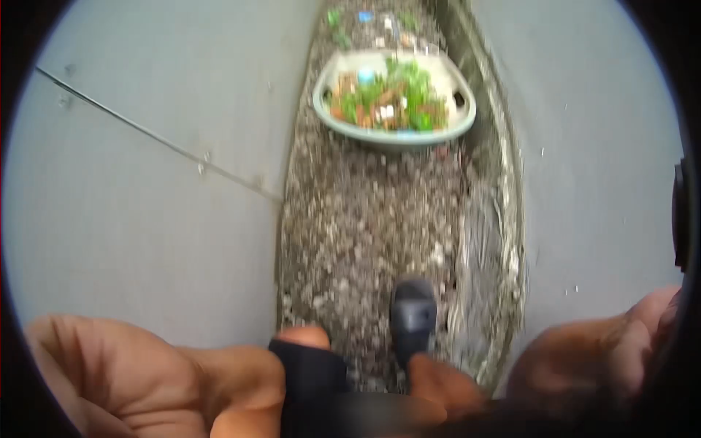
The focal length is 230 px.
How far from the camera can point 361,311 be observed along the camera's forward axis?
55.7 centimetres

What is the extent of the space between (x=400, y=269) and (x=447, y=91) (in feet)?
1.723

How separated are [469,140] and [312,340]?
23.19 inches

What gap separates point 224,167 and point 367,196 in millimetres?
386

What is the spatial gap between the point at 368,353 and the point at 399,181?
0.483 m

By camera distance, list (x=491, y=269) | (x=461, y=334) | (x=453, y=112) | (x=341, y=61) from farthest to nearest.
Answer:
(x=341, y=61) > (x=453, y=112) > (x=461, y=334) > (x=491, y=269)

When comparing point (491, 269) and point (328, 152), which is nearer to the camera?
point (491, 269)

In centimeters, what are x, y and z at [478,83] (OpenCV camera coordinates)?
(33.2, -32.8, 41.5)

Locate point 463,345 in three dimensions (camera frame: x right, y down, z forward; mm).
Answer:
(291, 323, 432)

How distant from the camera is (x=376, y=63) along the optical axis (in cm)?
56.1

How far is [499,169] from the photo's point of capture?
1.259 feet

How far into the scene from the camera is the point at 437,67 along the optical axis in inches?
21.33

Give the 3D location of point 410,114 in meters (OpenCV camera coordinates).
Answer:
(0.152, -0.233, 0.472)

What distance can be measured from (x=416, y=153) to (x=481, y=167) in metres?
0.191

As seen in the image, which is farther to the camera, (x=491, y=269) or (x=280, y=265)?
(x=280, y=265)

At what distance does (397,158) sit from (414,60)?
32.8 cm

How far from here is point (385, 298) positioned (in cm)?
55.6

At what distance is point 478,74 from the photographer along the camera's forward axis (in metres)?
0.410

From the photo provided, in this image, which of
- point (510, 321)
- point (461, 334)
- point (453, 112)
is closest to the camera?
point (510, 321)

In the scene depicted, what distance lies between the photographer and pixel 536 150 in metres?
0.284

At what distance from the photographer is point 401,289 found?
20.63 inches

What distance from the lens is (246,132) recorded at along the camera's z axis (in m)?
0.328

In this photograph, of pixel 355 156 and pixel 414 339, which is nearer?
pixel 414 339
